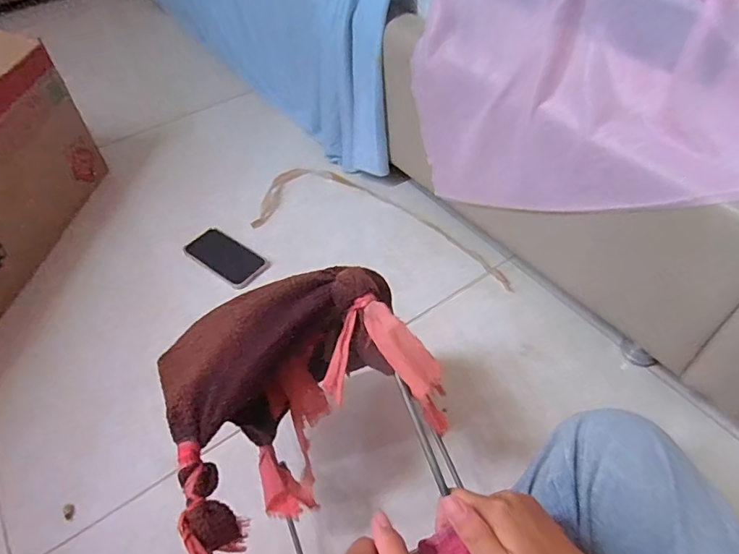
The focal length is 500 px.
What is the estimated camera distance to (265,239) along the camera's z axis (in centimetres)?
93.5

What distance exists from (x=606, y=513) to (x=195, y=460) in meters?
0.348

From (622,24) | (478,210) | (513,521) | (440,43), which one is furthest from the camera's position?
(478,210)

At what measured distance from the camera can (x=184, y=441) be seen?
410 mm

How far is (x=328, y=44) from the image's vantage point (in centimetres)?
90.5

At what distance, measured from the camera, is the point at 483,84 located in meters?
0.699

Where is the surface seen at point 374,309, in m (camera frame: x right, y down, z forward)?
(0.004, 0.026, 0.406)

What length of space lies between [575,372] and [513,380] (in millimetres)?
92

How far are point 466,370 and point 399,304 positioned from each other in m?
0.163

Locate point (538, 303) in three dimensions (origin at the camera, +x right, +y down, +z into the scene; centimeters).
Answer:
(27.6, 4.3, 81.2)

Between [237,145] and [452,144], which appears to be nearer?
[452,144]

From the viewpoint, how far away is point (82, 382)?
75.9cm

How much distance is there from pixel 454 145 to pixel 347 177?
0.315m

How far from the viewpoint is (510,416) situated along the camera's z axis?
2.339ft

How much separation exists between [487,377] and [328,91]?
1.963 feet

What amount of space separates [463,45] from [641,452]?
1.832ft

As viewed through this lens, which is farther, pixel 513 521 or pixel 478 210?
pixel 478 210

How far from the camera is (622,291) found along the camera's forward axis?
0.684m

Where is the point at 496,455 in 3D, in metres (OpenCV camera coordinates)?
(0.166, 0.234, 0.650)

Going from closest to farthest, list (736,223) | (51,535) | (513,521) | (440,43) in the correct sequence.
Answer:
(513,521) → (736,223) → (51,535) → (440,43)

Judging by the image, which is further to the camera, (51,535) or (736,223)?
(51,535)

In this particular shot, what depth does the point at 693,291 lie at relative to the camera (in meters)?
0.592

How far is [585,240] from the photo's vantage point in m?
0.690
